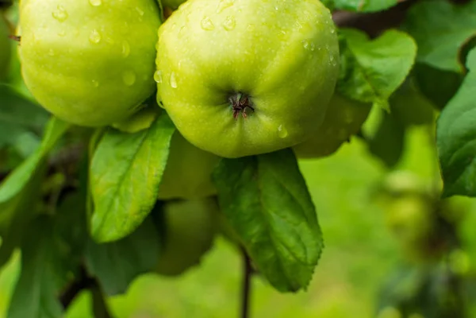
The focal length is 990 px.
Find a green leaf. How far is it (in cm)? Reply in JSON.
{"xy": [272, 215], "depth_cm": 41.0}
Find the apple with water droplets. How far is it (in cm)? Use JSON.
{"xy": [187, 171], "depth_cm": 42.5}
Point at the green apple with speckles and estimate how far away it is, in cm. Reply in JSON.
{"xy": [335, 128], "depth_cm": 41.8}
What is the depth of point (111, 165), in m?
0.418
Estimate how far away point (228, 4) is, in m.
0.366
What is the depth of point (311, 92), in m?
0.372
